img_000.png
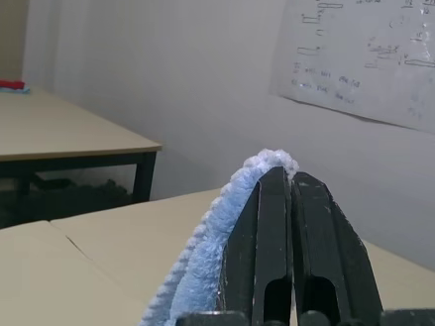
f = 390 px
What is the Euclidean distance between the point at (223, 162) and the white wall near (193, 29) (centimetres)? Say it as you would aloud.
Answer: fifty-seven centimetres
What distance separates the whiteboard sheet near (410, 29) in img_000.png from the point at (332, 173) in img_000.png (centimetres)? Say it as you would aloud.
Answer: forty-nine centimetres
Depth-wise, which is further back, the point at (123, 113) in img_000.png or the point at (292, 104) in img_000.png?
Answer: the point at (123, 113) in img_000.png
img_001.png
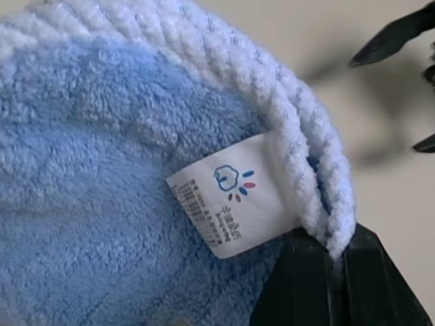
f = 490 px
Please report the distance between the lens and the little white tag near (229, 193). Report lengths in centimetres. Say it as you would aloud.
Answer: eleven centimetres
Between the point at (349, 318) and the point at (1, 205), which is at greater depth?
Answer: the point at (1, 205)
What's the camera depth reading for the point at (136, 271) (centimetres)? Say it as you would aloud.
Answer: thirteen centimetres
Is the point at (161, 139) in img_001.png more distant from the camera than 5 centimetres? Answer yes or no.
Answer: yes
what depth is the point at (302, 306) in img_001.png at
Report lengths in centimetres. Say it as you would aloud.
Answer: eight centimetres
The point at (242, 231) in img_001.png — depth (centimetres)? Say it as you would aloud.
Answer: twelve centimetres
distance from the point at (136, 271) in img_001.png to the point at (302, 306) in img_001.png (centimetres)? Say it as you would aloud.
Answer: six centimetres
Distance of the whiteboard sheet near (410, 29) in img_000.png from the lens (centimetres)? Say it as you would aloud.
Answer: one hundred four centimetres
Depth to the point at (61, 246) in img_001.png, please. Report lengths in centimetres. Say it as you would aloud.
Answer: thirteen centimetres
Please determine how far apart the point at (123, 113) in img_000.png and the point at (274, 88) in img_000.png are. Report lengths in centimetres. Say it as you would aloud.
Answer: ninety-five centimetres
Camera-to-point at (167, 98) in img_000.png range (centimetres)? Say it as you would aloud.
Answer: one hundred eighty centimetres
